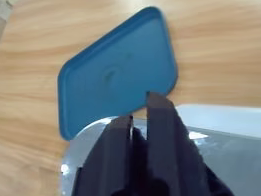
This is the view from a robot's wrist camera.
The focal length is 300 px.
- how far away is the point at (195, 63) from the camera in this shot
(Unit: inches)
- Maybe 15.5 inches.
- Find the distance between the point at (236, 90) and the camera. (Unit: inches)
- Approximately 13.6 inches.
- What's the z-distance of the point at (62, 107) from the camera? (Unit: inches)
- Roughly 20.6 inches from the viewpoint.
